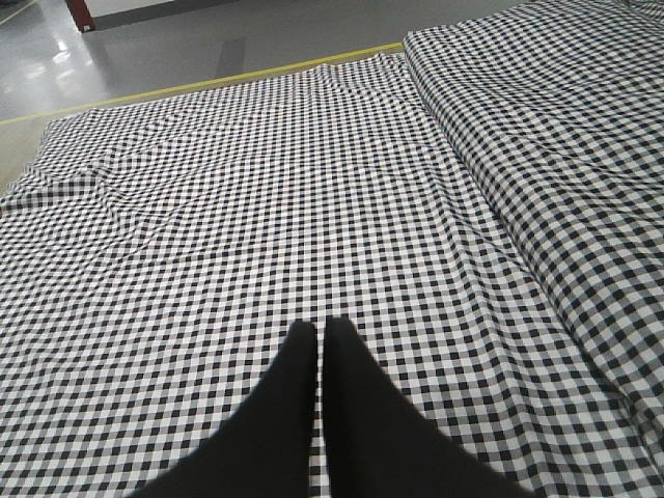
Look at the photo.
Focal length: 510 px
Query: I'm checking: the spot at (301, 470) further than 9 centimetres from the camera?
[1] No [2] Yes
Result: [1] No
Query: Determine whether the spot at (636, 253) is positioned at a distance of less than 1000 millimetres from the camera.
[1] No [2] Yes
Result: [2] Yes
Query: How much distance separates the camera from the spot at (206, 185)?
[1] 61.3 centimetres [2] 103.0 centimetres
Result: [2] 103.0 centimetres
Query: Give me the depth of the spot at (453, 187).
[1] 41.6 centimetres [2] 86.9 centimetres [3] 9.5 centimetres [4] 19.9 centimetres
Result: [2] 86.9 centimetres
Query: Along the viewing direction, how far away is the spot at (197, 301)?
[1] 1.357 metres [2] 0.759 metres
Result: [2] 0.759 metres
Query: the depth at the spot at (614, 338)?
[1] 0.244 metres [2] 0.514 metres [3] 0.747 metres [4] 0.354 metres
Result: [2] 0.514 metres
